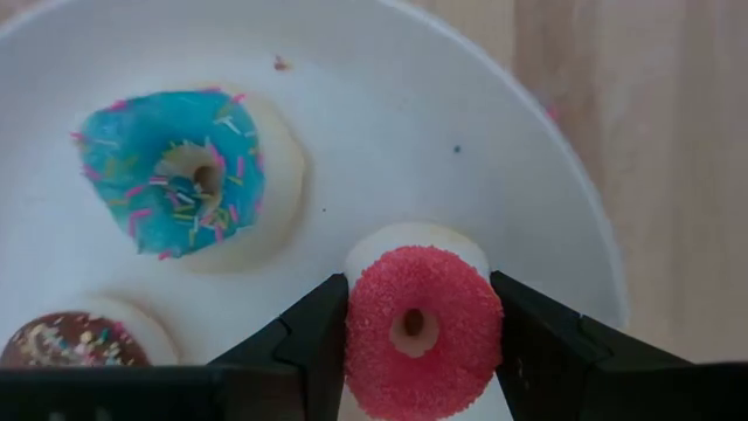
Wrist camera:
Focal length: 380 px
- A horizontal scan of the image sees the tiny blue donut seen at (170, 144) before the tiny red donut seen at (414, 390). At which edge, right or left, does the scan finish?
= right
- In a frame centered on the tiny blue donut seen at (170, 144) with image x pointing right, is the x coordinate of the tiny red donut seen at (414, 390) positive or negative?
= positive
